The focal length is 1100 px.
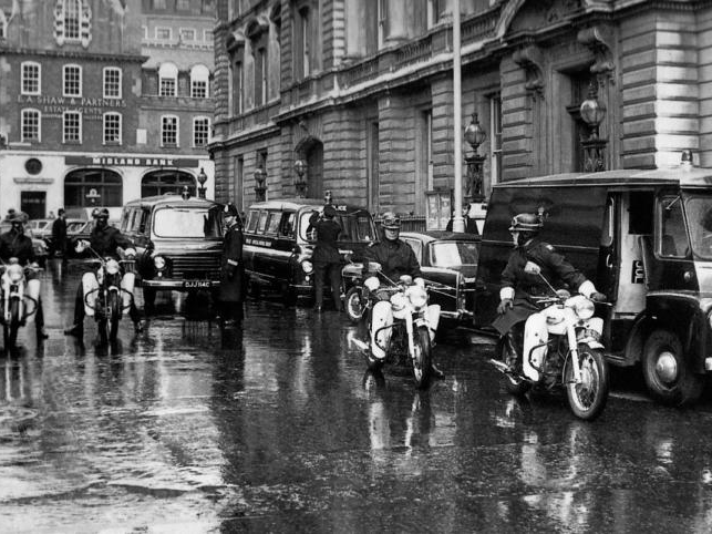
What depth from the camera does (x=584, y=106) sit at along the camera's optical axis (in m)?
21.1

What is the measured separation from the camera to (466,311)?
1632 centimetres

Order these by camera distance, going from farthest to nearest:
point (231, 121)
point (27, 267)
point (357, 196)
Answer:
point (231, 121)
point (357, 196)
point (27, 267)

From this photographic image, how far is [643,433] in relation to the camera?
28.9 ft

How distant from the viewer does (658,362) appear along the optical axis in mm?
10435

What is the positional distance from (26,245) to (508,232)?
613 cm

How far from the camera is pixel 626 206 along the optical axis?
37.1ft

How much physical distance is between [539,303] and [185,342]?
663 centimetres

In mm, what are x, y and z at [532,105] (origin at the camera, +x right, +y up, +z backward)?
(4366, 3995, -27146)

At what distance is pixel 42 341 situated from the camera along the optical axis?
1519 cm

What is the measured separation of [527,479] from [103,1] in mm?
69184

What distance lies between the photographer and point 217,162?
56.0m

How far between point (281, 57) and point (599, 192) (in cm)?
3525

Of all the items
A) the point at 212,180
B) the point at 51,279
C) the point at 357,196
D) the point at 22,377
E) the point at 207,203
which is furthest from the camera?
the point at 212,180

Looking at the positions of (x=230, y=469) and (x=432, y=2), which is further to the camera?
(x=432, y=2)

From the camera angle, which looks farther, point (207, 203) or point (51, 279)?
point (51, 279)

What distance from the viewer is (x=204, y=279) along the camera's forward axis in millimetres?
20788

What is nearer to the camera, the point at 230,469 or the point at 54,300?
the point at 230,469

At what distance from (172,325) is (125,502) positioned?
1202 centimetres

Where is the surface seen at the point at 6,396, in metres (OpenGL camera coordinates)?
(-3.31, -1.22, -10.46)

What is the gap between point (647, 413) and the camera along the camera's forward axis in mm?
9791

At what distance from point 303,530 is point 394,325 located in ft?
20.7

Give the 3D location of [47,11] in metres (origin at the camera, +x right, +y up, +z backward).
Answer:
(-19.50, 16.12, -69.67)
